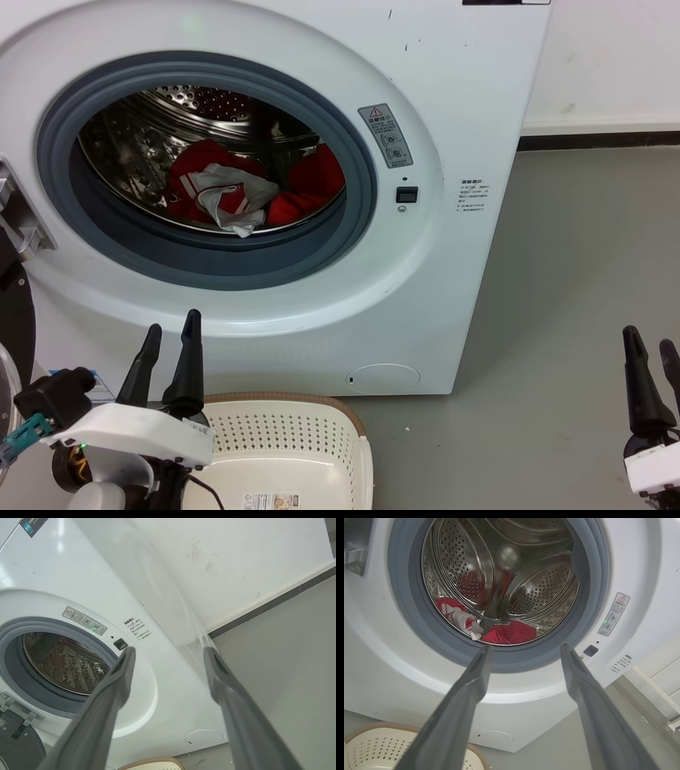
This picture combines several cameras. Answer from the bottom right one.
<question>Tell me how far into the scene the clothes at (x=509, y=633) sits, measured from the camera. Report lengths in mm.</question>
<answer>It's about 560 millimeters away.</answer>
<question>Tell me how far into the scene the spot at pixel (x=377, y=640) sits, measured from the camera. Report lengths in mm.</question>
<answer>It's about 331 millimeters away.</answer>
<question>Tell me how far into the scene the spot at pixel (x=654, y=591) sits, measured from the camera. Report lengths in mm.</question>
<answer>It's about 245 millimeters away.</answer>
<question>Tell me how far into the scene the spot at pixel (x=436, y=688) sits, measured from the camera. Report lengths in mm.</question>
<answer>It's about 390 millimeters away.</answer>
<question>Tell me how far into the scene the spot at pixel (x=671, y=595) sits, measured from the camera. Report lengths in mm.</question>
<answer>It's about 245 millimeters away.</answer>
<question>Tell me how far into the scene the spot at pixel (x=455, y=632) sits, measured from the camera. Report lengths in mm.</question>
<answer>It's about 409 millimeters away.</answer>
